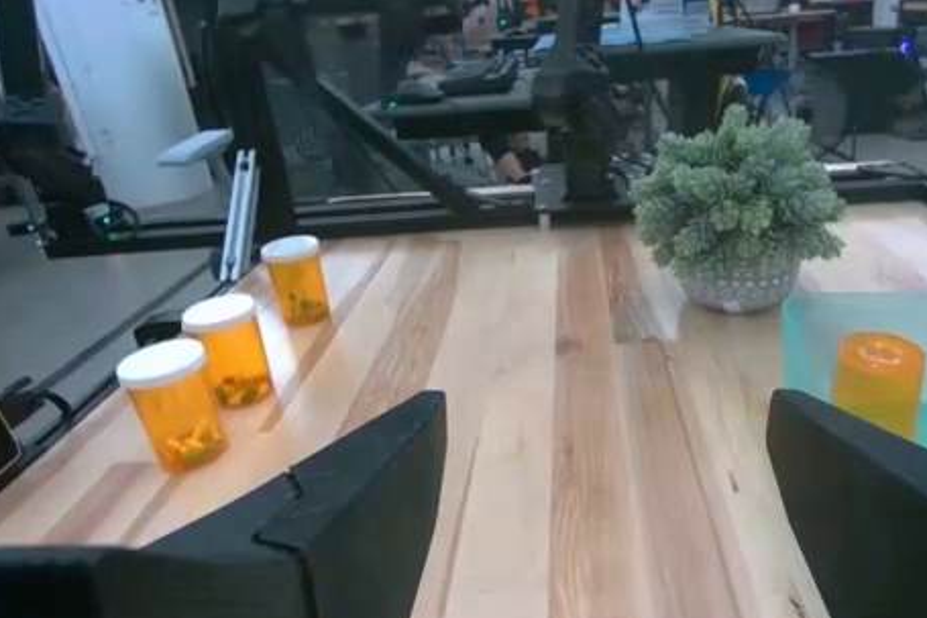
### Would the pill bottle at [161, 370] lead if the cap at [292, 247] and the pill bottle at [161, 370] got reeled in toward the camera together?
yes

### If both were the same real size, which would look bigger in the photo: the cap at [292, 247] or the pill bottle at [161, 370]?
the pill bottle

